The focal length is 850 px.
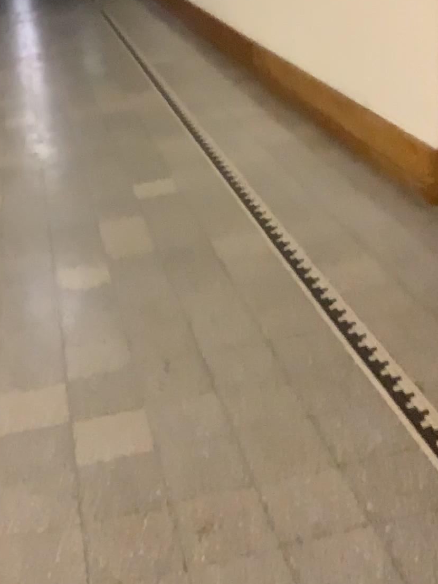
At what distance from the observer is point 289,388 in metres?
2.33

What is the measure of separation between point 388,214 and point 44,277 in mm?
1347

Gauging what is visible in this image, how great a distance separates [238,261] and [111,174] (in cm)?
125

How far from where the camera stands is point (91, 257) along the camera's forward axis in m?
3.21

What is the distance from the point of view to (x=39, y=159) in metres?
4.38

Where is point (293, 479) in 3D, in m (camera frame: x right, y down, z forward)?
(0.17, 0.43, 2.00)

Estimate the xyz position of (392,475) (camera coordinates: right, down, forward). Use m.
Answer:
(0.39, 0.42, 1.98)

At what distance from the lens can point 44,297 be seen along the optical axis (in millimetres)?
2951

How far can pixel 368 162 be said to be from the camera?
12.7 feet

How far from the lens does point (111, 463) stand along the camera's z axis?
6.95ft

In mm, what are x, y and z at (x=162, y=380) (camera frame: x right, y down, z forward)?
(-160, 251, 2424)

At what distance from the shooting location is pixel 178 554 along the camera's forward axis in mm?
1817

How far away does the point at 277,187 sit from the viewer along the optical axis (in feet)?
12.1

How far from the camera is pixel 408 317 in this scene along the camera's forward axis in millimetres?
2593

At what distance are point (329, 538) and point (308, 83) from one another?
3.16 metres
